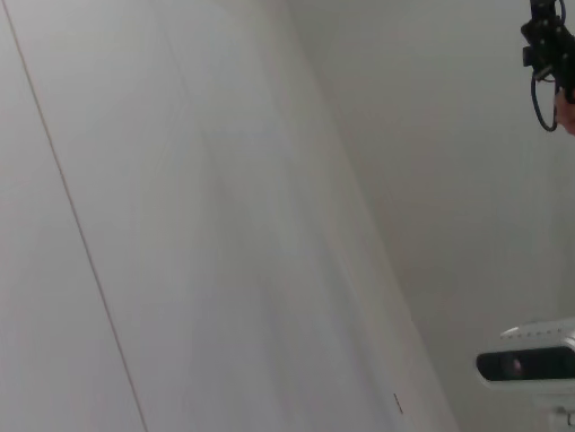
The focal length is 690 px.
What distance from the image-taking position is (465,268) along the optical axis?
1.613 m

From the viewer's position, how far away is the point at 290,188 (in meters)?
1.257

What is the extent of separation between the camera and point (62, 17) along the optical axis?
32.20 inches

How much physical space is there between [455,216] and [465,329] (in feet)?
0.861

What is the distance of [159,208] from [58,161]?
0.520ft

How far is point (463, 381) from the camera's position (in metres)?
1.595

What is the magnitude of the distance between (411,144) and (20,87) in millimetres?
1140

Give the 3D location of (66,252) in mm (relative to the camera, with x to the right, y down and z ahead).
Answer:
(-209, 35, 643)

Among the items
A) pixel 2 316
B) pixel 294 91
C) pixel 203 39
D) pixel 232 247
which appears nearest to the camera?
pixel 2 316

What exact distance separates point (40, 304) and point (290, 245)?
59.3 cm

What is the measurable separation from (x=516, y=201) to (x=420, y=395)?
0.494m

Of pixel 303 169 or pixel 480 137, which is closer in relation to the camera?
pixel 303 169

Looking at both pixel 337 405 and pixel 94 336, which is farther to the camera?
pixel 337 405

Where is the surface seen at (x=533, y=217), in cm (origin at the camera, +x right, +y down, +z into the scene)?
(54.7, 0.4, 156.8)

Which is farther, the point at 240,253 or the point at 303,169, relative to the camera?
the point at 303,169

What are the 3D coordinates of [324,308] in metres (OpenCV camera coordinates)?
(0.062, 0.154, 1.149)

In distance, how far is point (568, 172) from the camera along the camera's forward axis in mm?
1548

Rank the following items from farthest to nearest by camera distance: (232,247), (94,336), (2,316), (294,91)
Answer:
(294,91), (232,247), (94,336), (2,316)

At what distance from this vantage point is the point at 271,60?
4.878ft

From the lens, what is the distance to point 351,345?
1.189 m

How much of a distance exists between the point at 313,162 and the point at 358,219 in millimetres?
208

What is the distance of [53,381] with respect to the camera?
0.562 m

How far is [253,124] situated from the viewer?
48.14 inches
